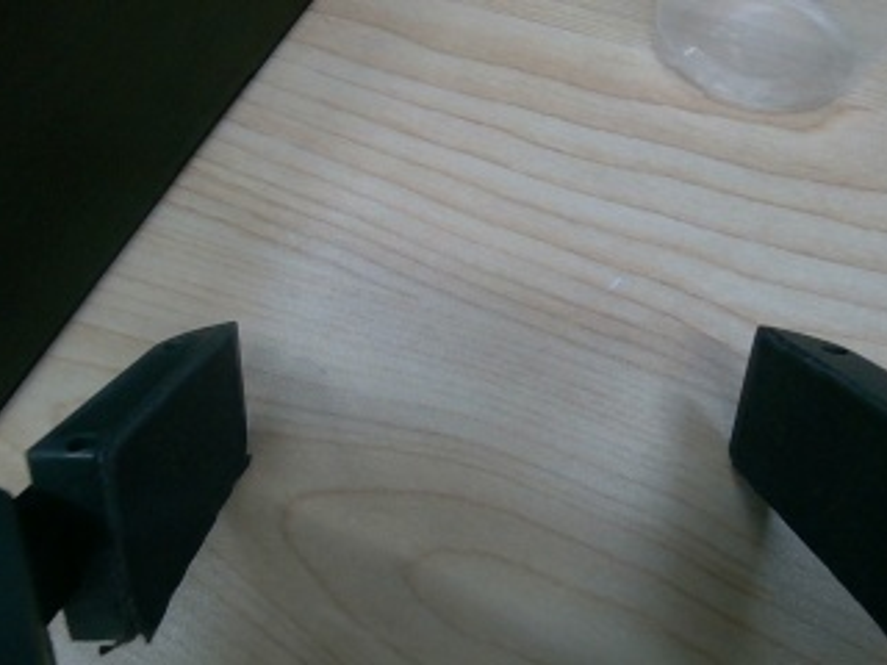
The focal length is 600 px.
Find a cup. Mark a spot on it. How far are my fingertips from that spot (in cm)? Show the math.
Where the fingertips would meet: at (476, 367), depth ≈ 11.2 cm
Cup: at (774, 54), depth ≈ 14.5 cm
Forward = object depth − fingertip depth = 14.5 − 11.2 = 3.3 cm
Right of the fingertips ≈ 7.5 cm
Down from the fingertips ≈ -7.4 cm
Total distance = √(forward² + right² + down²) = √(3.3² + 7.5² + (-7.4)²) = 11.0 cm
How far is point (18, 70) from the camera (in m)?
0.09
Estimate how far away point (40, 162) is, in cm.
9.4
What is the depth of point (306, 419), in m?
0.10
